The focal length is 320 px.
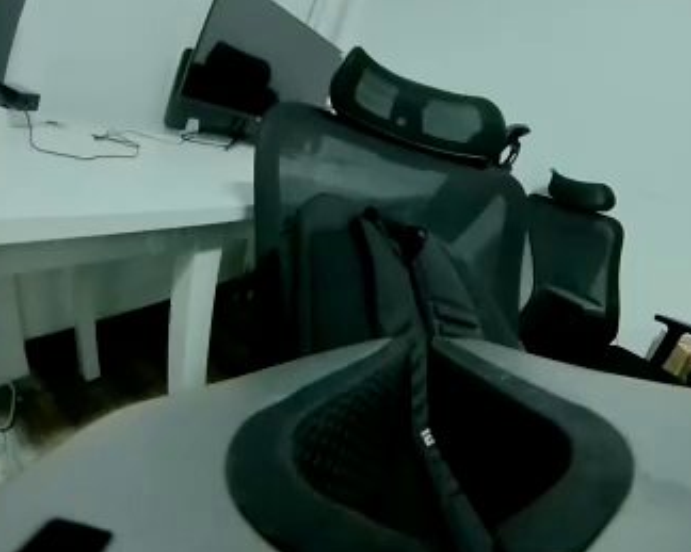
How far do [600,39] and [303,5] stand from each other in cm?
151.0

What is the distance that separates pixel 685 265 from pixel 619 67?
111.9cm

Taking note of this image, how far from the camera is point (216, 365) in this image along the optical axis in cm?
135.9

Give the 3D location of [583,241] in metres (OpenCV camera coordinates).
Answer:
(1.071, -0.105, 1.222)

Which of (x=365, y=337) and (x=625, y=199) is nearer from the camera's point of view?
(x=365, y=337)

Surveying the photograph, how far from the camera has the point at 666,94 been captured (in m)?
0.919

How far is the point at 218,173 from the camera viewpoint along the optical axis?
2.096 ft

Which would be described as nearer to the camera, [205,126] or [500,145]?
[500,145]

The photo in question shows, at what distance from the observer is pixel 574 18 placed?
3.262 ft

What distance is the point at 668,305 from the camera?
3.998 ft

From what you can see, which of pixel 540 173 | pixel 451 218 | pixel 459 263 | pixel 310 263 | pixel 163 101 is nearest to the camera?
pixel 310 263

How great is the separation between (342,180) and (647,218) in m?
1.629

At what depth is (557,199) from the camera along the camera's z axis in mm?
1222

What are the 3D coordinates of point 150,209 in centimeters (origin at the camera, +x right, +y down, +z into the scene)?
(-23.8, -6.8, 37.3)

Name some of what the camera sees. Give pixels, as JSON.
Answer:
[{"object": "black strap", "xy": [421, 378]}, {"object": "bag", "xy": [410, 278]}]

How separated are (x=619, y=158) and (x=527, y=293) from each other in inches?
33.92

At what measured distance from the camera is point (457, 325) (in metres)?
0.396

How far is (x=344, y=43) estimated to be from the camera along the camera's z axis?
1430 millimetres
